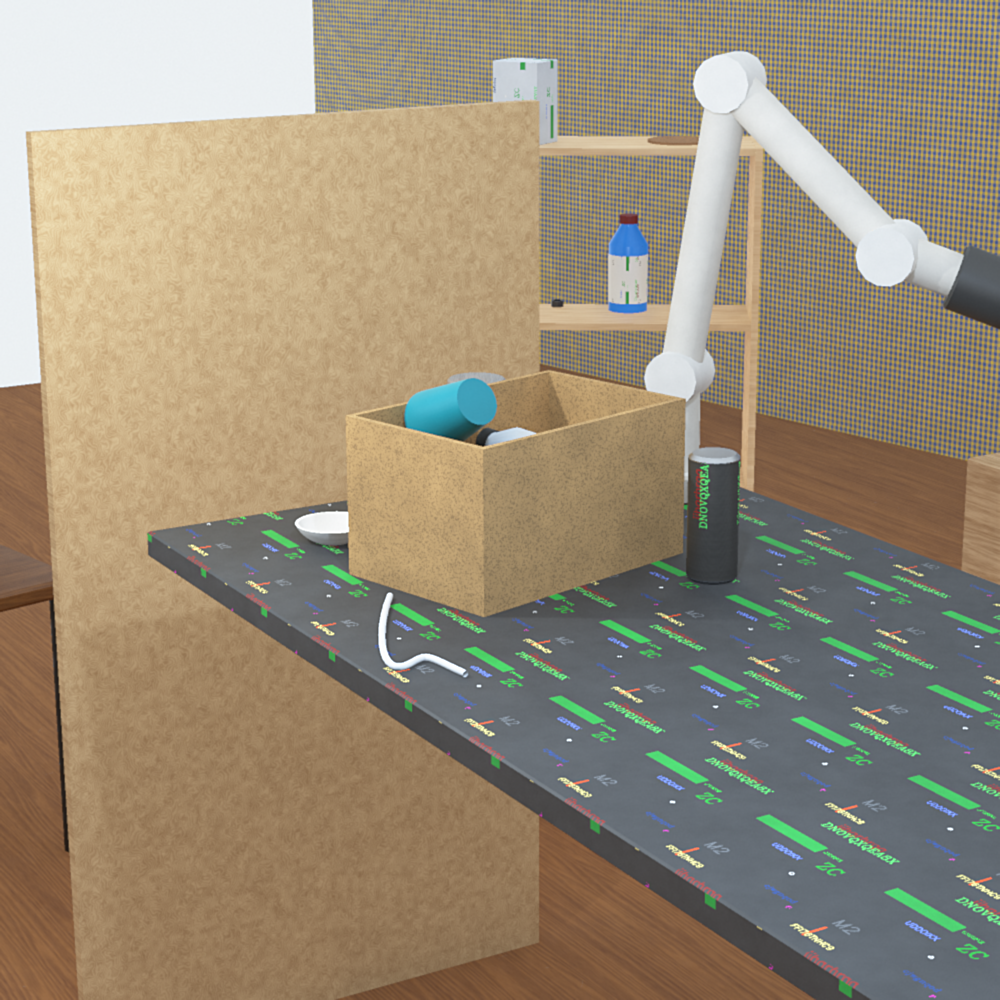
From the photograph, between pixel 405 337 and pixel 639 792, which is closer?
pixel 639 792

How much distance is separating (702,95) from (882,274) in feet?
0.945

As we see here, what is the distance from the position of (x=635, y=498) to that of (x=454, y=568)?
22.9 cm

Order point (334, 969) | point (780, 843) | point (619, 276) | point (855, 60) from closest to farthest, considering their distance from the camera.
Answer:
point (780, 843)
point (334, 969)
point (619, 276)
point (855, 60)

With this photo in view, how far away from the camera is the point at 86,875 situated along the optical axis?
9.364 feet

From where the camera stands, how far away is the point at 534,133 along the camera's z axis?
9.642ft

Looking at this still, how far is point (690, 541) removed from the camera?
89.67 inches

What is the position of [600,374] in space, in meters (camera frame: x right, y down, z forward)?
(0.313, -0.391, 6.919)

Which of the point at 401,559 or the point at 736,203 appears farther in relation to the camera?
the point at 736,203

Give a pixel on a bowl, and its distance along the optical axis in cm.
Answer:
[325,527], 246.0 cm

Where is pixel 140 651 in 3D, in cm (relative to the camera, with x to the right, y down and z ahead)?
(-45.6, 19.2, 281.9)

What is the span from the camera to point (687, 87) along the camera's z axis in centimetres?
642.5

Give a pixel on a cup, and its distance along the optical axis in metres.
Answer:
[452,409], 2.265 metres

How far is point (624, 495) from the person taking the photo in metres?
2.300

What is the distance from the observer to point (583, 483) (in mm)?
2251

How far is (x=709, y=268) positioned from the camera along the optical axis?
98.40 inches

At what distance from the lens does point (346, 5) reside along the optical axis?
751.4 cm

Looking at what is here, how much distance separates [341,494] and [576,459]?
73.8 centimetres

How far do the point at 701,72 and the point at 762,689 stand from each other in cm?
77.4
